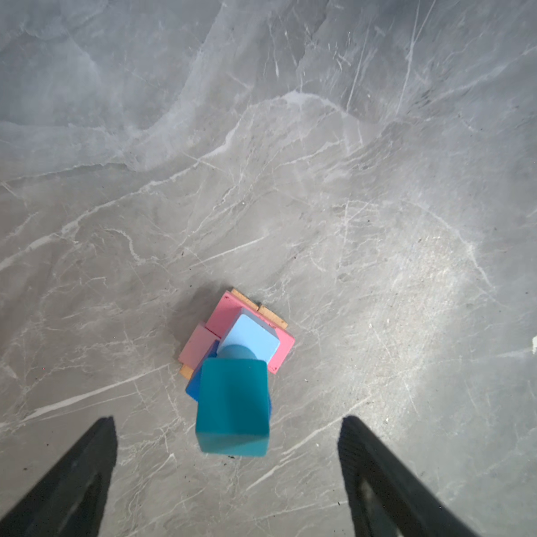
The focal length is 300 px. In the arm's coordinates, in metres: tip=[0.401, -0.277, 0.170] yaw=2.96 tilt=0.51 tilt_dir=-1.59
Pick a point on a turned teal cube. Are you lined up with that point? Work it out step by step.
Turned teal cube: at (232, 408)
Where the gripper would land: (234, 384)
Offset right in the picture ≈ -0.001 m
Offset up in the picture ≈ -0.008 m
Picture right, in the arm's axes = (cos(yaw), sin(yaw)) = (cos(2.96), sin(2.96)) = (-0.984, 0.181)
Picture up, in the arm's axes = (-sin(yaw), cos(yaw)) = (-0.181, -0.984)
Move = offset right × picture right + offset up × picture up = -0.001 × (-0.984, 0.181) + (-0.008) × (-0.181, -0.984) = (0.002, 0.008) m
Goal = tip + move = (0.401, -0.277) + (0.002, 0.008) = (0.403, -0.269) m
Distance to move = √(0.002² + 0.008²) = 0.008 m
Lined up (within 0.02 m)? 0.008 < 0.02, so yes
